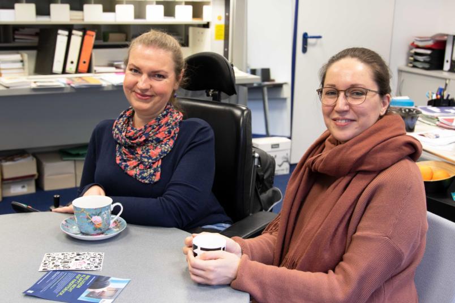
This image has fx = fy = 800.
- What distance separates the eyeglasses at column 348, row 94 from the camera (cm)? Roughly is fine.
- About 195 cm from the camera.
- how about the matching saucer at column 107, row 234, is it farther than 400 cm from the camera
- No
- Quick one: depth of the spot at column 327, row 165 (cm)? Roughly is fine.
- 194 cm from the camera.
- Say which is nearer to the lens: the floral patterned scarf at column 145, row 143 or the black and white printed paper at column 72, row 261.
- The black and white printed paper is closer to the camera.
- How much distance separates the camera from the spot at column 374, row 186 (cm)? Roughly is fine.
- It's roughly 184 cm from the lens.
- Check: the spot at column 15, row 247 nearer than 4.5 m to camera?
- Yes
